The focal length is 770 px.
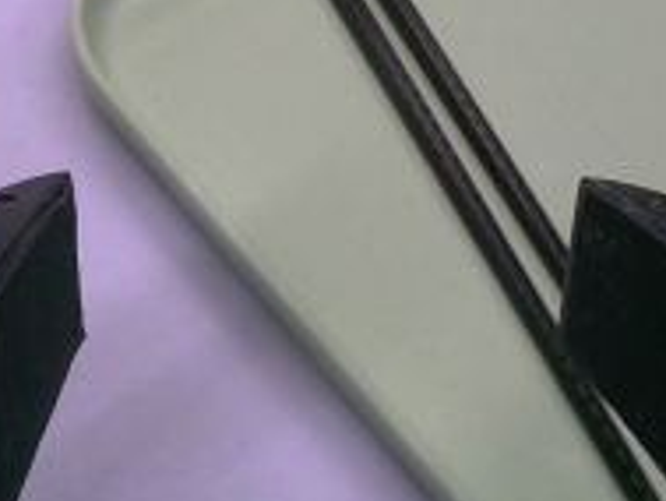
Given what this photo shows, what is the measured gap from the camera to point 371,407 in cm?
15.2

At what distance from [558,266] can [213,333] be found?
8.1 cm

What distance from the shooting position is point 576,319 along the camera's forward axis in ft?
0.345

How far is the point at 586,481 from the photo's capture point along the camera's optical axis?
0.536 feet

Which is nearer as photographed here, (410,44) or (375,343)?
(375,343)

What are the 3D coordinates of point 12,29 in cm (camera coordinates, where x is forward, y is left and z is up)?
(17.2, 7.6, 5.2)

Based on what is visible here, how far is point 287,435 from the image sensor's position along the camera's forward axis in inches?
5.96

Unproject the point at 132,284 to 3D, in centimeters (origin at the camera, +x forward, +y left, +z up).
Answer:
(15.5, 4.2, -0.7)

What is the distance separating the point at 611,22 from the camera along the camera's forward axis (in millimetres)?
227

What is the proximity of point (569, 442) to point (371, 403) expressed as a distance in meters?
0.044

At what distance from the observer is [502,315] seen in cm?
17.4

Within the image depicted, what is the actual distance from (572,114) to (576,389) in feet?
0.248

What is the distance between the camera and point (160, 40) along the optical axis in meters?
0.178

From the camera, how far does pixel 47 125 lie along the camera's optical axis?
6.45 inches

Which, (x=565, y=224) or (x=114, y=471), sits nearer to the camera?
(x=114, y=471)

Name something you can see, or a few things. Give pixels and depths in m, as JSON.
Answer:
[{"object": "chopsticks", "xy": [414, 93], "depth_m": 0.190}]

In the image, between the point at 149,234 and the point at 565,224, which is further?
the point at 565,224

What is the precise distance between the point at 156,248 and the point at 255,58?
5.6cm
